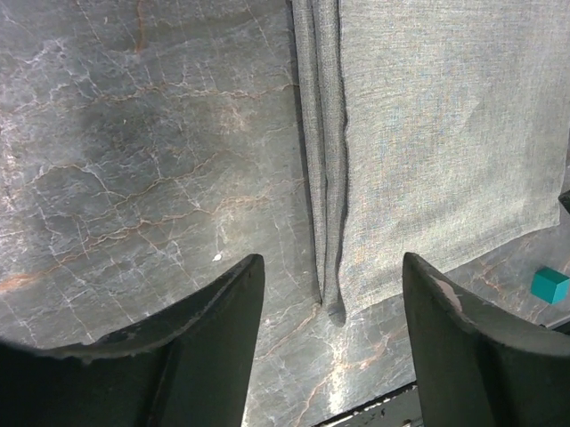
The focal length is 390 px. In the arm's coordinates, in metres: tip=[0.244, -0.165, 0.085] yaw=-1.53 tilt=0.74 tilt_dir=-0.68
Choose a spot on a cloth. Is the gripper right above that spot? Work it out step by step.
Cloth: pixel (439, 77)
Going straight down, the gripper lands at: (259, 207)
Offset right in the picture ≈ 0.125 m
Offset up in the picture ≈ 0.066 m
Picture right, in the arm's axes = (cos(yaw), sin(yaw)) = (cos(-1.53), sin(-1.53)) = (0.041, -0.999)
Picture up, in the arm's axes = (-sin(yaw), cos(yaw)) = (0.999, 0.041)
Move = offset right × picture right + offset up × picture up = 0.125 × (0.041, -0.999) + 0.066 × (0.999, 0.041) = (0.071, -0.122) m
New position = tip + move = (0.244, -0.165) + (0.071, -0.122) = (0.315, -0.287) m
Length of the move = √(0.071² + (-0.122)²) = 0.141 m
Lined up (within 0.02 m)? 0.141 ≥ 0.02, so no
